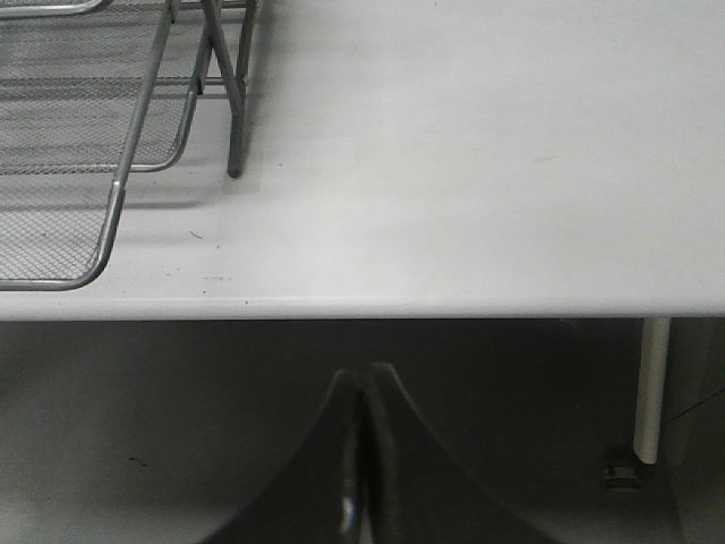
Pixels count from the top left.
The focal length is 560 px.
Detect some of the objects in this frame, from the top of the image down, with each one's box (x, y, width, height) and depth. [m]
- gray metal mesh tray: [0, 0, 204, 176]; 0.502 m
- gray metal mesh tray: [0, 173, 110, 108]; 0.439 m

